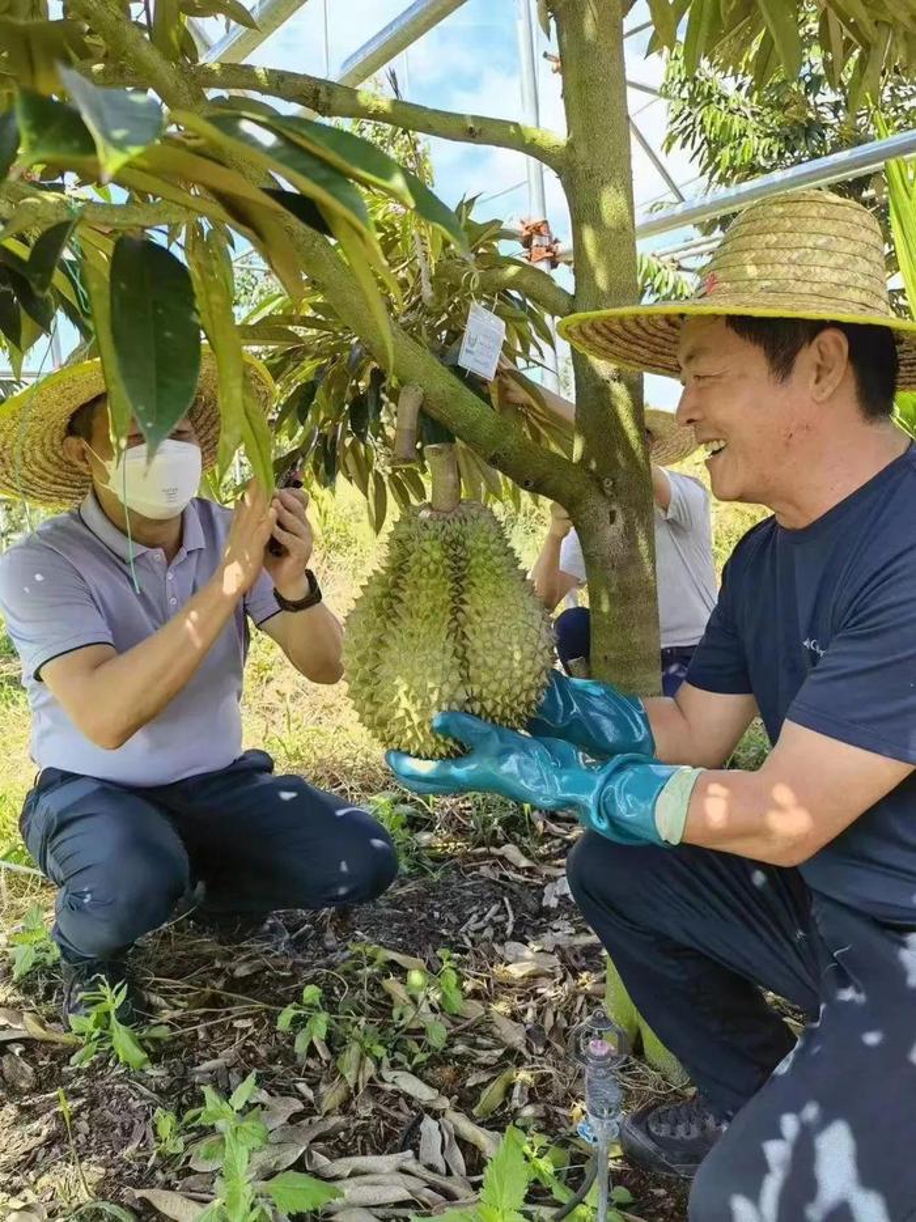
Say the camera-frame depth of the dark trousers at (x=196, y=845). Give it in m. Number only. 2.32
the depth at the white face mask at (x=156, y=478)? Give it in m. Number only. 1.97
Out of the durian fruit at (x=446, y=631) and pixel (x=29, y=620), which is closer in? durian fruit at (x=446, y=631)
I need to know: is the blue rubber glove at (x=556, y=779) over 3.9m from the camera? No.
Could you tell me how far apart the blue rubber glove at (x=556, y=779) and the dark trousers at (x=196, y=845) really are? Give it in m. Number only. 0.85
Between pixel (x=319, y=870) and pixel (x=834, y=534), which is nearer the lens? pixel (x=834, y=534)
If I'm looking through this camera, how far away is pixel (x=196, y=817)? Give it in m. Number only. 2.26
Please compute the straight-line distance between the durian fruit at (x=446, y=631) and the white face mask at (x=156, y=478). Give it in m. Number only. 0.52
